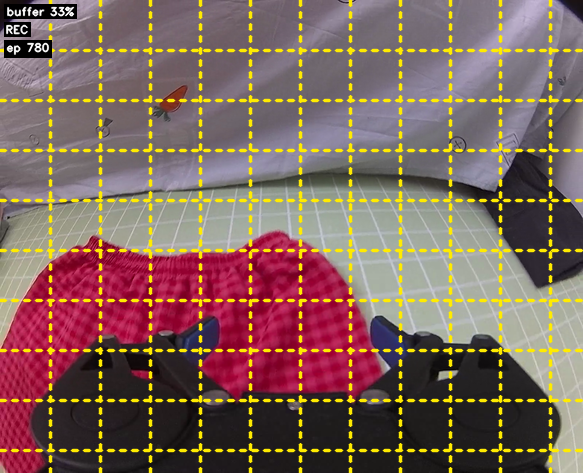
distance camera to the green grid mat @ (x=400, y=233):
0.339 meters
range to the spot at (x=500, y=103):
0.272 meters
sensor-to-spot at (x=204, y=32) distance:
0.232 meters
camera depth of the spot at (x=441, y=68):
0.262 meters
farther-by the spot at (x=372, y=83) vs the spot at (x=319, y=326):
0.052 meters
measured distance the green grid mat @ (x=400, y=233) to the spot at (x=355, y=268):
0.092 meters
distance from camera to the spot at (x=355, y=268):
0.300 meters
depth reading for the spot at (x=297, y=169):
0.381 meters
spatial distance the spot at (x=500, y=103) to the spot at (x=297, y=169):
0.335 meters
